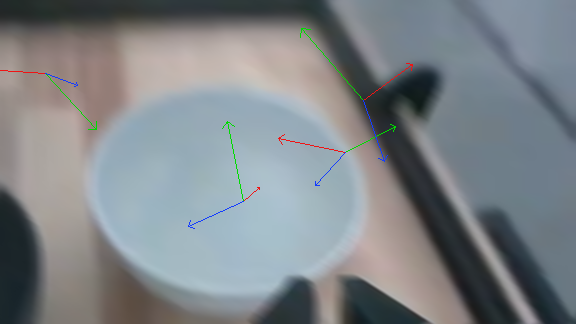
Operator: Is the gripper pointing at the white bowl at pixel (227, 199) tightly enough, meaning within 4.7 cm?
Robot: no
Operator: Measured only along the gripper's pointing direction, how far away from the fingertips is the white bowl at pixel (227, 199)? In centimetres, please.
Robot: approx. 25.2 cm
